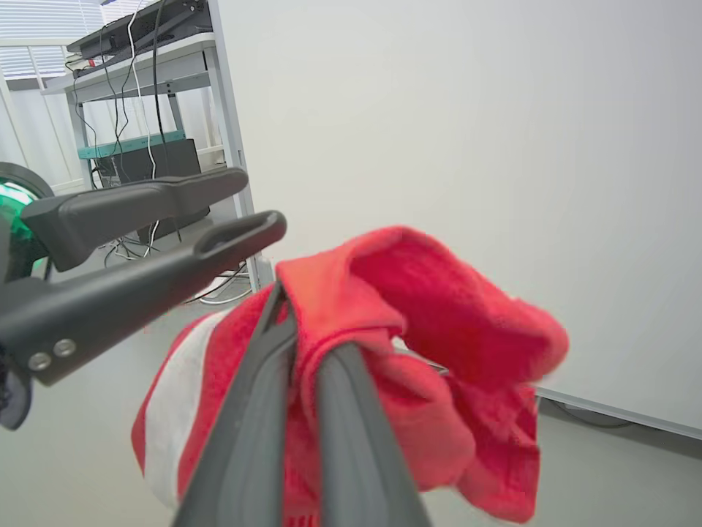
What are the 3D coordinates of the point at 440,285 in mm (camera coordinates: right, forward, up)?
(27, 114, -7)

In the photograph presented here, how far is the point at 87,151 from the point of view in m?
1.433

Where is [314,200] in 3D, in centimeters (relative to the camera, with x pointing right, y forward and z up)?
(-8.0, 75.0, 13.3)

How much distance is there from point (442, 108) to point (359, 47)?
170mm

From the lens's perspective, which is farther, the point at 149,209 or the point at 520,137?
the point at 520,137

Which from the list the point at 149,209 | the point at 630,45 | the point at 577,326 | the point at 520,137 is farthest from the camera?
the point at 577,326

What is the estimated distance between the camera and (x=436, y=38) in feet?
1.738

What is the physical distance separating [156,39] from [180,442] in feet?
3.813

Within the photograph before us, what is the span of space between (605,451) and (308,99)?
816mm

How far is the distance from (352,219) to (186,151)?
5.262 feet

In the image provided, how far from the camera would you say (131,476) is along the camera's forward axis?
619mm

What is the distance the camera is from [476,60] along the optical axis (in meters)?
0.520

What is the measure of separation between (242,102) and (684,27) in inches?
26.99

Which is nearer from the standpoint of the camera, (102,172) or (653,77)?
(653,77)

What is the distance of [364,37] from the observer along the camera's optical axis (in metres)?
0.571

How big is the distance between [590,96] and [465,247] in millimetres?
269

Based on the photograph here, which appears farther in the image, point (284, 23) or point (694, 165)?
point (284, 23)

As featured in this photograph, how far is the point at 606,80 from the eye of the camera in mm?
468

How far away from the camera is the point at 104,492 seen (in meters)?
0.591

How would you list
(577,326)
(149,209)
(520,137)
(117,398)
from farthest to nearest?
1. (117,398)
2. (577,326)
3. (520,137)
4. (149,209)

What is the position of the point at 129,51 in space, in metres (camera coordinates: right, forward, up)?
(-0.707, 1.043, 0.683)

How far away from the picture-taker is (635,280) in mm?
549

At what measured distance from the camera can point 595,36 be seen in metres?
0.454
